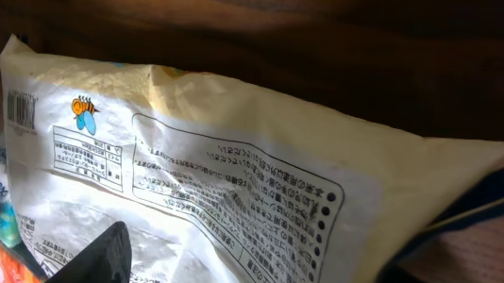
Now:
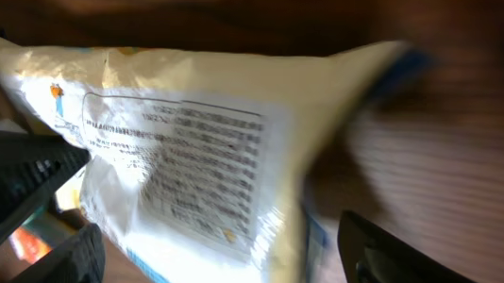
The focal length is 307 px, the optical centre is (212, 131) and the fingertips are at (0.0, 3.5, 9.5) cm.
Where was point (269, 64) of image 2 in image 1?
[351, 126]
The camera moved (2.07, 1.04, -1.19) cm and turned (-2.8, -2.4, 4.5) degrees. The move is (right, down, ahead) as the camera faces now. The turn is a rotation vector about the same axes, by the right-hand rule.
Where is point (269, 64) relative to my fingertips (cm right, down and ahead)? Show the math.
Same point in image 1: (351, 126)
Lens distortion: small
Corrected for the turn = (351, 126) rotated by (2.8, 2.4, -4.5) degrees = (366, 99)
Shift in x = 366 − 269 = 97 px
Pixels from centre = 366 − 212 = 154 px
Depth = (focal length × move right − pixels from centre × move ahead) / shift = (307 × 2.07 − 154 × (-1.19)) / 97 = (635.49 − (-183.26)) / 97 = 818.75 / 97 = 8.4 cm
Right of the camera = (x − centre x) × depth / focal length = (269 − 212) × 8.4 / 307 = 1.6 cm
Down from the camera = (y − centre y) × depth / focal length = (64 − 131) × 8.4 / 307 = -1.8 cm
From the fingertips = (right, down, depth) − fingertips = (1.6, -1.8, 8.4) − (0.0, 3.5, 9.5) = (1.6, -5.3, -1.1) cm
Would closing now pinch that exact spot? no
